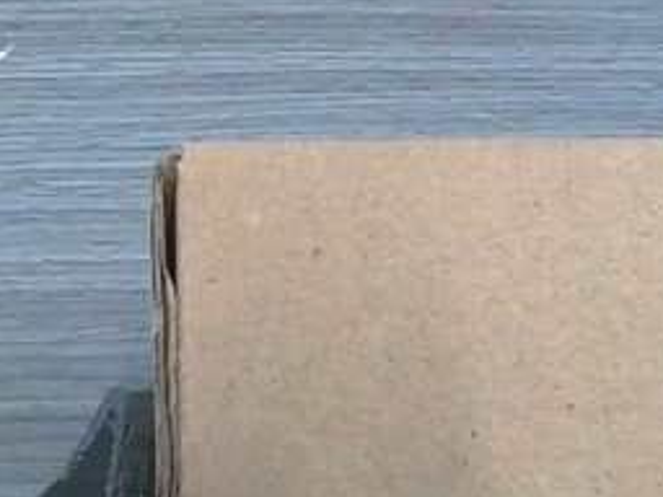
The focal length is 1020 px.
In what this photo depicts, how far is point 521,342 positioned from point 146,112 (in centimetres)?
14.0

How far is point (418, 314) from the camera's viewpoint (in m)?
0.089

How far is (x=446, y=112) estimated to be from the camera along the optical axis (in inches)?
8.78

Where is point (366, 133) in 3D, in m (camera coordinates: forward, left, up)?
(0.217, -0.007, 0.024)

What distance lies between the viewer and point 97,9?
22.2 centimetres

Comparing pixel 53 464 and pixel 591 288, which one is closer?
pixel 591 288

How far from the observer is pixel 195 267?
9.2 centimetres

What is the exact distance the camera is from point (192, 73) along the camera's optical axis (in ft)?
0.713

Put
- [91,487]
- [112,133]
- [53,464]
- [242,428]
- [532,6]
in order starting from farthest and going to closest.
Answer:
[532,6] → [112,133] → [53,464] → [91,487] → [242,428]

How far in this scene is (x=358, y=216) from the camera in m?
0.095

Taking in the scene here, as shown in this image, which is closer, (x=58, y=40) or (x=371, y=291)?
(x=371, y=291)

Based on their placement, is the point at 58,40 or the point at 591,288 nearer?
the point at 591,288

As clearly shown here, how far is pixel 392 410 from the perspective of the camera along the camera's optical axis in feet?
0.272

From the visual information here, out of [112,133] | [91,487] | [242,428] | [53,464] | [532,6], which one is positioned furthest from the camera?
[532,6]

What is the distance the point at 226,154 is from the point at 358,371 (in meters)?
0.027

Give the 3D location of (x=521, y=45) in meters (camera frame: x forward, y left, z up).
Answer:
(0.236, -0.042, 0.045)

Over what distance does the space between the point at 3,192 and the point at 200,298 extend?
12.0 cm

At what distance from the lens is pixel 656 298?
9.0 cm

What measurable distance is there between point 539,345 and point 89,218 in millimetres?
128

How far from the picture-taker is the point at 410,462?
80 millimetres

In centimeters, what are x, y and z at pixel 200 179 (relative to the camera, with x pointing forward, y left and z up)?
(9.8, 1.3, 0.7)
